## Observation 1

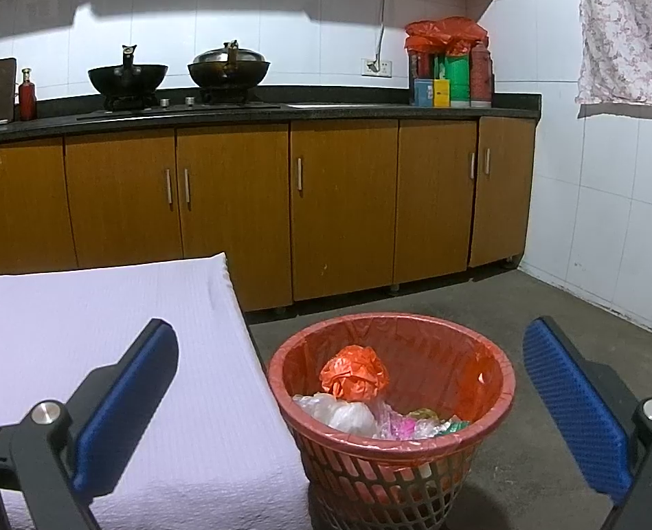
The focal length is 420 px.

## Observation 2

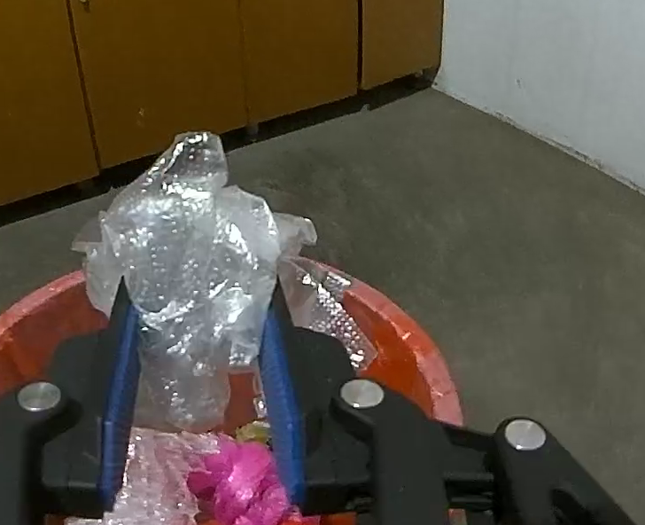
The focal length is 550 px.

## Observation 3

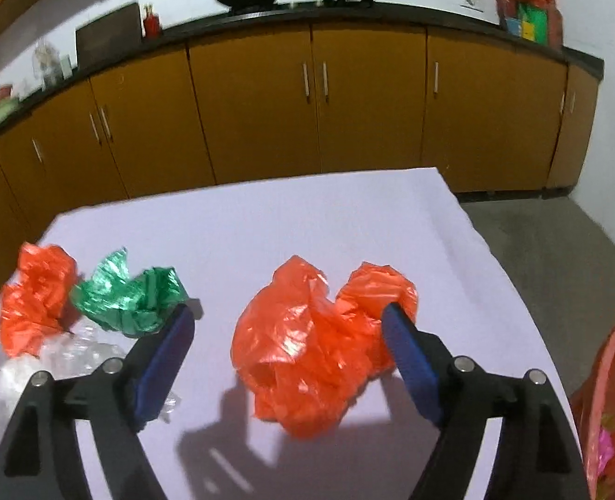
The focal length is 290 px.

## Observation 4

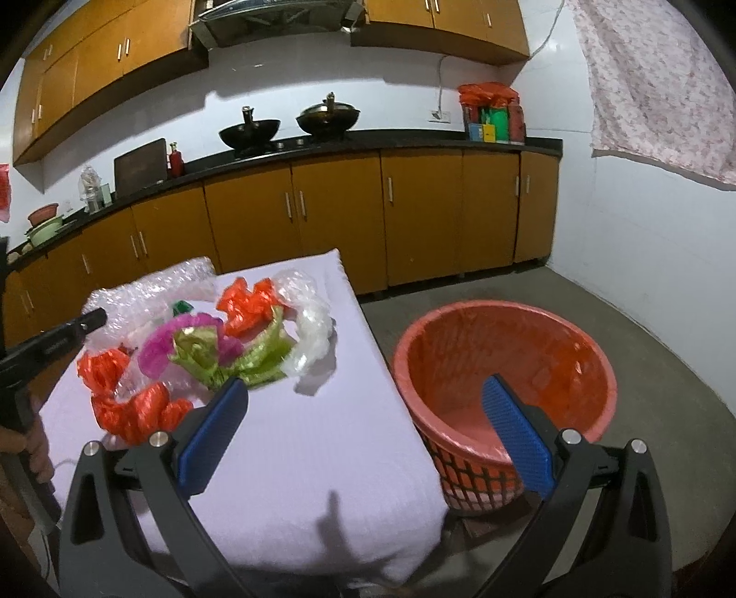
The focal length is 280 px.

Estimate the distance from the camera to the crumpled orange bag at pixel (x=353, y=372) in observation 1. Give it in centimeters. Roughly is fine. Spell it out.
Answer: forty-six centimetres
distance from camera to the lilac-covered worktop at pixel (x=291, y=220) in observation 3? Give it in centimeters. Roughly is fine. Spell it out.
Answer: twenty-nine centimetres
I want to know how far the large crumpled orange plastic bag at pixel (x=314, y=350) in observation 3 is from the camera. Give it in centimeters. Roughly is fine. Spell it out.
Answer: twelve centimetres
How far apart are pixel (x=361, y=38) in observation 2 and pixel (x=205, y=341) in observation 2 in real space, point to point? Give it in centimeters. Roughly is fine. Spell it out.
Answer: one hundred fifty-two centimetres
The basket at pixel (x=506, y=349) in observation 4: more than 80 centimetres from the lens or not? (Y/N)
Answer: N
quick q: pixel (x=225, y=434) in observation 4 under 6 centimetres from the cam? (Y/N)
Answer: N
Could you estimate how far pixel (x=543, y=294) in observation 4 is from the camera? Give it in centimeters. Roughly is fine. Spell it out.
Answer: one hundred thirty-four centimetres
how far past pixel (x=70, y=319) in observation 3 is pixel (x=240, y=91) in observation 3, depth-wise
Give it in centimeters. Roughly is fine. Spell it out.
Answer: fifty-seven centimetres
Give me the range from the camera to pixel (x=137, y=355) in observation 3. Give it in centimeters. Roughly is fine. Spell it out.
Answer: seven centimetres
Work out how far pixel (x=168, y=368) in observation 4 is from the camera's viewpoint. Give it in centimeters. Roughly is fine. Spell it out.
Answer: twenty-five centimetres
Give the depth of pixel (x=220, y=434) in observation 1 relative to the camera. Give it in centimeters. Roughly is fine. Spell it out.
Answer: thirty-seven centimetres
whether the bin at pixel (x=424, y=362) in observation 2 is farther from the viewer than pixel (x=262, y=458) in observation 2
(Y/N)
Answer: N
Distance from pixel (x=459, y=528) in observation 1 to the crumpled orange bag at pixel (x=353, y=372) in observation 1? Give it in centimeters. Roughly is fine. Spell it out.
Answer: fifty-five centimetres
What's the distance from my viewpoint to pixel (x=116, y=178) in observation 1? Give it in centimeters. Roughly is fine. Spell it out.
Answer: one hundred twenty-one centimetres
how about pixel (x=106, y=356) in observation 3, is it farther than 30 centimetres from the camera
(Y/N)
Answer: N
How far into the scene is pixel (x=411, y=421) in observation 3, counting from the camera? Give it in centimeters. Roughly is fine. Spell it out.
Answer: fourteen centimetres
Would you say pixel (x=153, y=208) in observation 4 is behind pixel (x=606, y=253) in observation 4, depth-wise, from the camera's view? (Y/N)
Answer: N
